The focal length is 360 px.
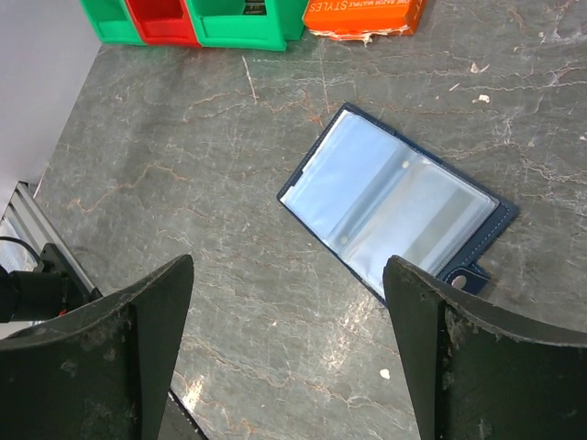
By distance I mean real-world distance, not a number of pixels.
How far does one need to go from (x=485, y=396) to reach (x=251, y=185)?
29.5 cm

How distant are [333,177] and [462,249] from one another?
111mm

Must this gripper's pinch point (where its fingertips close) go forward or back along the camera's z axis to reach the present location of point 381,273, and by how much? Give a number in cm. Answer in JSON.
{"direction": "forward", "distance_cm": 10.5}

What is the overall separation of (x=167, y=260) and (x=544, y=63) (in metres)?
0.372

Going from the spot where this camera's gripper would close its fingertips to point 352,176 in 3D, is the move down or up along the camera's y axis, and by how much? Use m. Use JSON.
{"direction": "up", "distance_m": 0.052}

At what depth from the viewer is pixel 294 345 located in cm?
29.0

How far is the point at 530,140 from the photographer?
0.228m

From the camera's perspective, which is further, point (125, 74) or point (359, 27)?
point (125, 74)

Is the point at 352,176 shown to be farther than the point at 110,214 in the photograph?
No

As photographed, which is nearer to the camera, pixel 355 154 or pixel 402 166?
pixel 402 166

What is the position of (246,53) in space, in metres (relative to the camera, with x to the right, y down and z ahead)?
(-0.050, -0.183, 0.391)

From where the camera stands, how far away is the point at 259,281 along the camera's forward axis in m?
0.321

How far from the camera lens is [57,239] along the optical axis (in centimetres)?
53.9

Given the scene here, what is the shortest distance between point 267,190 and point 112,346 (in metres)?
0.263

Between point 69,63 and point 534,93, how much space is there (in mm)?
697

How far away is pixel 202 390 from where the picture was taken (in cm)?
33.2

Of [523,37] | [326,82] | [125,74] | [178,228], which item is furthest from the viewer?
[125,74]

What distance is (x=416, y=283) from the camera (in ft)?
0.367

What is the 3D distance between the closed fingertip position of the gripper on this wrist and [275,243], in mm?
171

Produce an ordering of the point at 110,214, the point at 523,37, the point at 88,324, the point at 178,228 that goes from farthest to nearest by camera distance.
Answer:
the point at 110,214 → the point at 178,228 → the point at 523,37 → the point at 88,324

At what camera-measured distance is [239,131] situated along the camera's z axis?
0.372 meters

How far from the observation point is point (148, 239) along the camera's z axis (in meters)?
0.419

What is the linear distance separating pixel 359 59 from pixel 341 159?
0.096m

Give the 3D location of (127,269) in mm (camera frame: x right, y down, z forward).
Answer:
(-197, 57, 429)

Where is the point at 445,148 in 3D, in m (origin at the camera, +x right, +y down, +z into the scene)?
(0.110, -0.053, 0.256)

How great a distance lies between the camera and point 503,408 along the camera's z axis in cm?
6.8

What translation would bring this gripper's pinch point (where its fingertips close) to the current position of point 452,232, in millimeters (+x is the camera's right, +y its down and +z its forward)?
(107, -10, 85)
